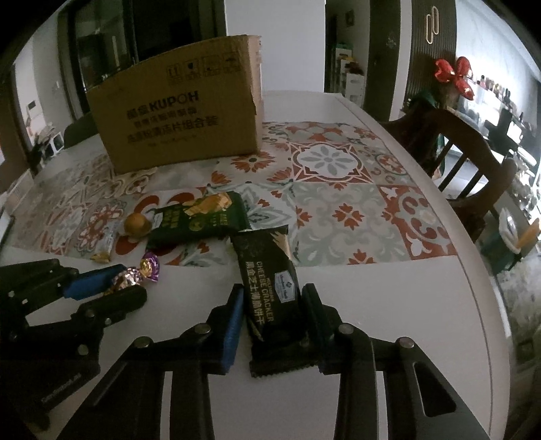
### i need the depth for the surface at x=364, y=88
Roughly is fine. Reply in plain English.
248 cm from the camera.

### What distance separates the surface at x=177, y=85 from the camera? Roughly is fine. Reply in plain English.
Looks like 17 cm.

### At what distance from the camera does the surface at x=306, y=397 appear? Roughly is fine. Reply in plain English.
9 cm or so.

### Quick one: the surface at x=252, y=254 or the surface at x=328, y=255, which is farther out from the camera? Reply in plain English.
The surface at x=328, y=255 is deeper.

### How far is the surface at x=177, y=85 located from the surface at x=252, y=254? Roughly is fine. Reply in plain English.
Approximately 20 cm.

### What's the camera's distance to the surface at x=234, y=387? Roughly is fine. Reply in plain English.
Somewhere near 9 cm.

### I need the actual distance from the surface at x=234, y=387 to the surface at x=147, y=324, not the on-screen one. Roughly is fine. Reply in plain English.
7 cm or so.

### What's the depth to the surface at x=147, y=324? Roughly is fine. Reply in plain English.
Looks like 11 cm.

